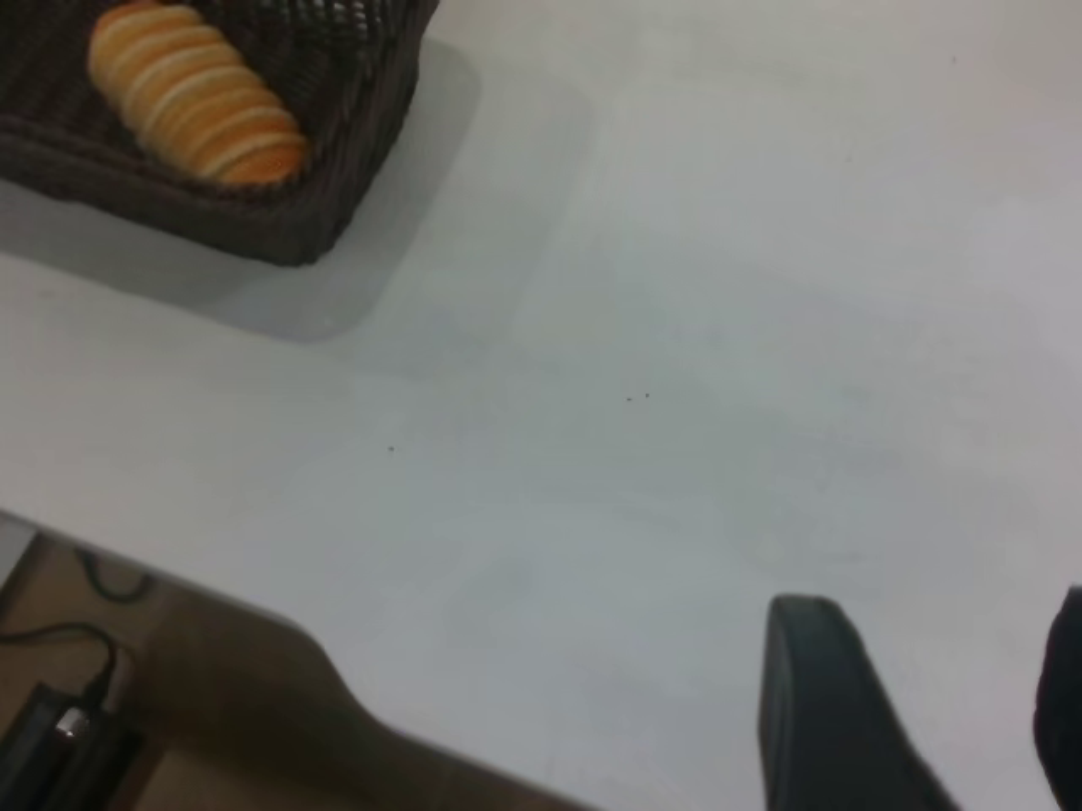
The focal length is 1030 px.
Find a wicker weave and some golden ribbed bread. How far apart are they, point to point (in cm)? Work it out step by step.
Wicker weave: pixel (335, 58), depth ~ 55.1 cm
Golden ribbed bread: pixel (181, 88), depth ~ 47.4 cm
Gap in the image plane ~ 6.9 cm
Depth gap = 55.1 - 47.4 = 7.7 cm
Straight-line distance = sqrt(gap in the image plane**2 + depth gap**2) = sqrt(6.9**2 + 7.7**2) = 10.3 cm
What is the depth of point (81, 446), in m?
0.456
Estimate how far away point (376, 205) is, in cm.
51.5
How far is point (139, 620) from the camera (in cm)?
124.5
